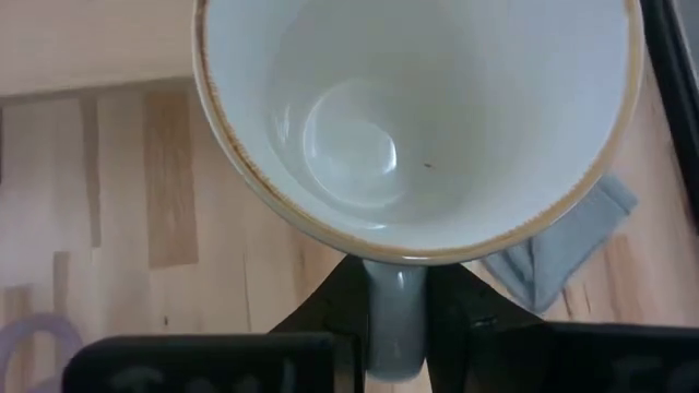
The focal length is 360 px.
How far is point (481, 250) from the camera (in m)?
0.07
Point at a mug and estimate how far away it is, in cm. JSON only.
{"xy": [418, 118], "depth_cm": 11.7}
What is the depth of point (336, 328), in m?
0.06
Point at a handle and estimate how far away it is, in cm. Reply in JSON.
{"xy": [397, 282], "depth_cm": 8.3}
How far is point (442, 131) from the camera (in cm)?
11.4
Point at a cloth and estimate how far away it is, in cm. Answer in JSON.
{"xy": [535, 266], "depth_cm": 32.2}
